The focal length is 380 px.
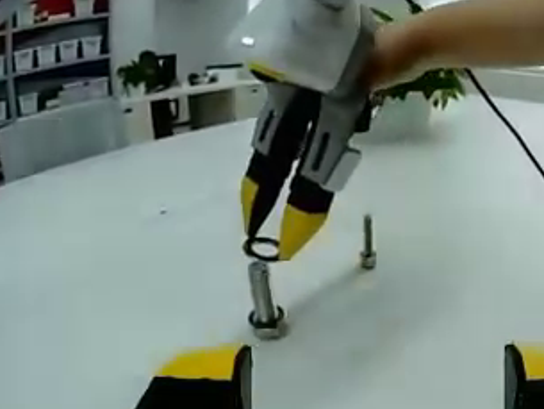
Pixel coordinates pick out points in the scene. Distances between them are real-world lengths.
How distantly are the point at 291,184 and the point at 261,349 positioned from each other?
144 mm

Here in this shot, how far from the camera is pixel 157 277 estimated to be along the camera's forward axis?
42.7 centimetres

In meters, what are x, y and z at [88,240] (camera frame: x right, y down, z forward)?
(-0.289, 0.057, 0.535)

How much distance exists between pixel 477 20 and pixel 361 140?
745 millimetres

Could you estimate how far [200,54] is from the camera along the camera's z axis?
17.277 ft

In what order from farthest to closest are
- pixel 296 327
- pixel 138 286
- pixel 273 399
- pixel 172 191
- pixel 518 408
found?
pixel 172 191 > pixel 138 286 > pixel 296 327 > pixel 273 399 > pixel 518 408

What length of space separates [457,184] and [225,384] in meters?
0.61

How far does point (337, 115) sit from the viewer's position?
243mm

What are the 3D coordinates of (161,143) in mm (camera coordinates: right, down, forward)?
(-349, -180, 1128)

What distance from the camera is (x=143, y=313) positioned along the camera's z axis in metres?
0.36

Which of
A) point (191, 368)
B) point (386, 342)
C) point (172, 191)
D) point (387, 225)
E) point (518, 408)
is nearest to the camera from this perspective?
point (518, 408)

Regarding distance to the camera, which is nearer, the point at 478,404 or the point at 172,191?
the point at 478,404

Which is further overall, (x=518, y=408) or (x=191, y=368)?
(x=191, y=368)

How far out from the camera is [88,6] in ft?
13.45

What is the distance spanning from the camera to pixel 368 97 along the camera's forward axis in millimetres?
239

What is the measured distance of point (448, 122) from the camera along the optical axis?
112.2 centimetres

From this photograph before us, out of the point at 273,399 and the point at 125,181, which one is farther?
the point at 125,181

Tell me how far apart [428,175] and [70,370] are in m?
0.64

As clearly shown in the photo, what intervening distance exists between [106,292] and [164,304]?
0.281ft

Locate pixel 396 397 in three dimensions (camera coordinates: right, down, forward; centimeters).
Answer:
(8.2, 14.1, 23.6)

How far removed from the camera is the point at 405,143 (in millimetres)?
889

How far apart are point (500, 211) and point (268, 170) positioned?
0.39 m

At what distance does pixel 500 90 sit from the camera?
2090mm
